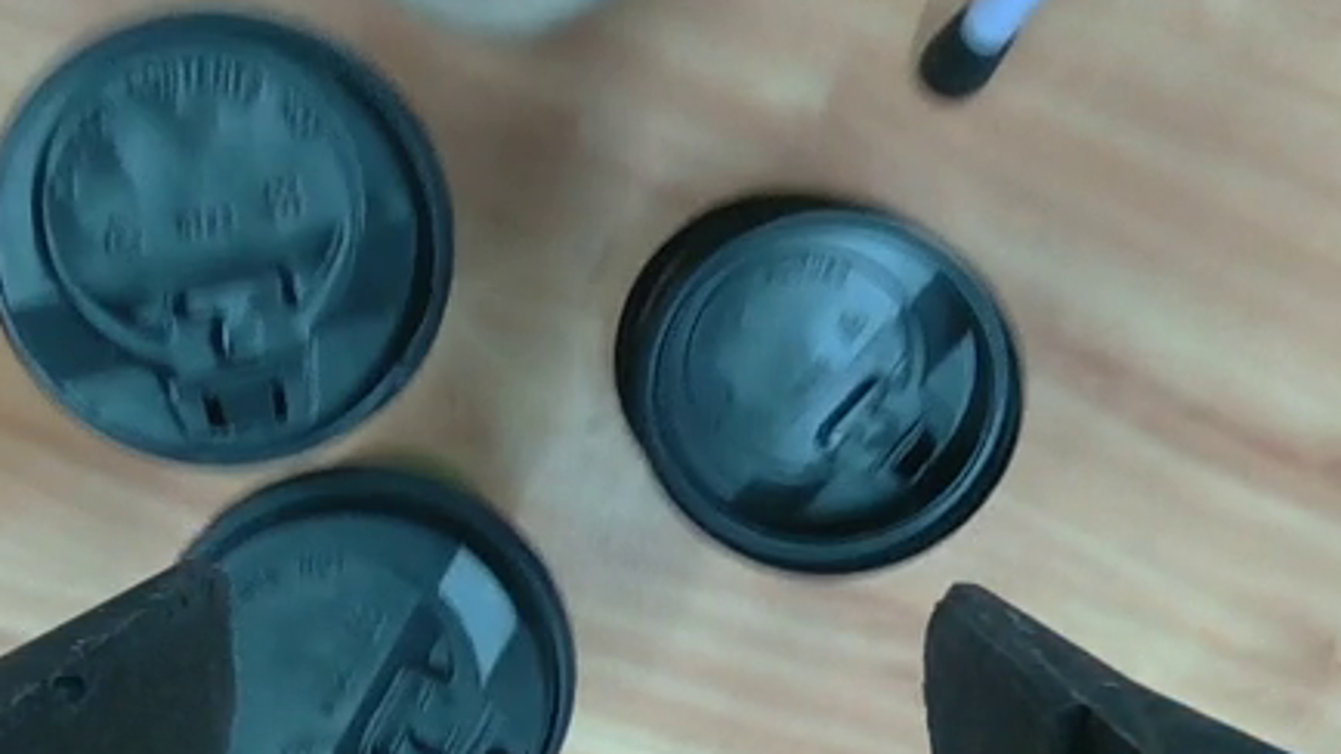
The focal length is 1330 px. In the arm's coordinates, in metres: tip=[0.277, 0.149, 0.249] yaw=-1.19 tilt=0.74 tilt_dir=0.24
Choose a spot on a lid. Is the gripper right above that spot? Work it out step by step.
Lid: at (220, 202)
Where the gripper would land: (516, 378)
Error right in the image ≈ -0.058 m
Error up in the image ≈ 0.046 m
Image right, in the arm's axes = (cos(yaw), sin(yaw)) = (cos(-1.19), sin(-1.19)) = (0.372, -0.928)
Image up, in the arm's axes = (-sin(yaw), cos(yaw)) = (0.928, 0.372)
Move = error right · image right + error up · image up = -0.058 · (0.372, -0.928) + 0.046 · (0.928, 0.372) = (0.021, 0.071) m
Goal = tip + move = (0.277, 0.149) + (0.021, 0.071) = (0.298, 0.220) m
Distance to move = √(0.021² + 0.071²) = 0.074 m
Lined up (within 0.02 m)? 0.074 ≥ 0.02, so no
